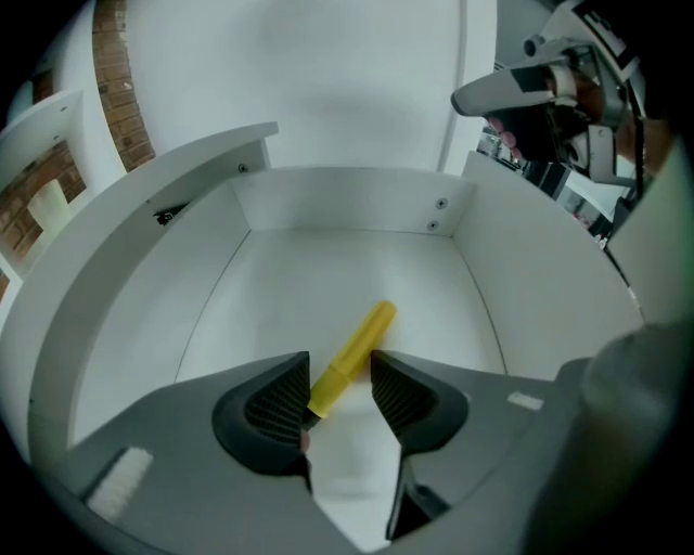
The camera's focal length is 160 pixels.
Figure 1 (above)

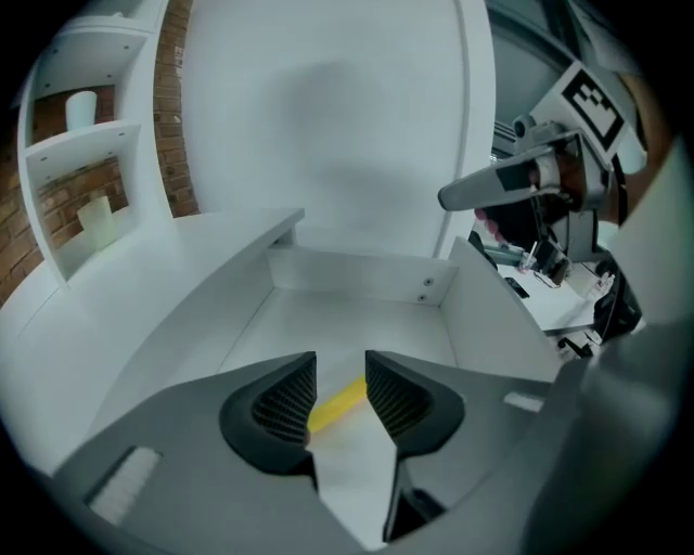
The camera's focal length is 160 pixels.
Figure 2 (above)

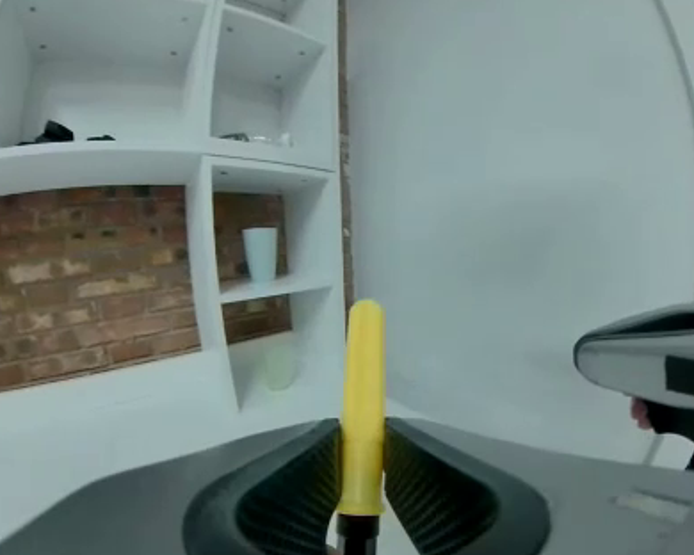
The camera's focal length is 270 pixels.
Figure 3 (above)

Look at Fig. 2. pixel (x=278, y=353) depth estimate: 0.196 meters
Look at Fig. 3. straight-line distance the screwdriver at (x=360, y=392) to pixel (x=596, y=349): 0.134 meters
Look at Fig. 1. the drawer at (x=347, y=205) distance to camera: 0.196 meters
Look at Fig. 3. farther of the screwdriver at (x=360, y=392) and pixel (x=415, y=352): Pixel (x=415, y=352)
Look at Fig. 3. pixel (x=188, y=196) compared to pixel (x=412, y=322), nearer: Pixel (x=188, y=196)
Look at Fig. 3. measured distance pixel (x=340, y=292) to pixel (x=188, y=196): 0.434 meters
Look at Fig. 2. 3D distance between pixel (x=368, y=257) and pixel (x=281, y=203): 0.488 meters
